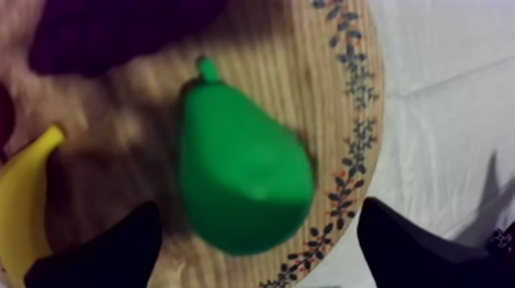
For a two-finger grasp, how wide is the pear at x=245, y=178?
Roughly 7.4 centimeters

What distance separates the pear at x=245, y=178 from the camera?
Roughly 12.3 centimeters

